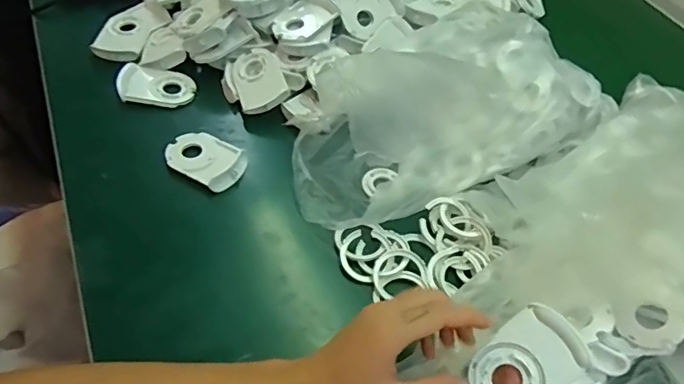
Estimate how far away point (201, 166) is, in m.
0.539
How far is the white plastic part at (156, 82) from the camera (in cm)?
60.9
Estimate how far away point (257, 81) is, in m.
0.596
